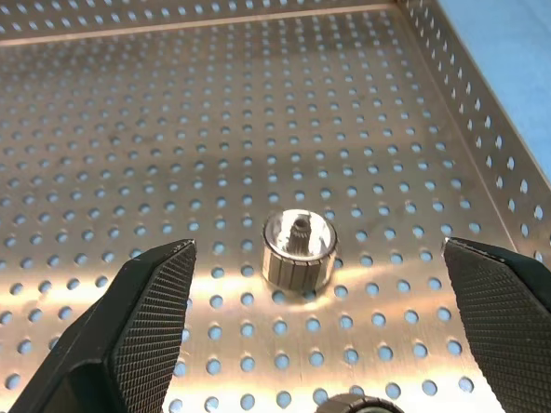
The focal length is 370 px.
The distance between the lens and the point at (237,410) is 159 mm.
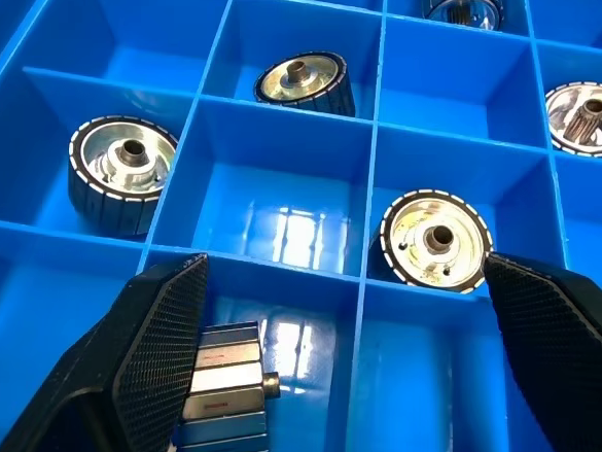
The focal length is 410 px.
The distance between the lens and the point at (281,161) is 148 mm.
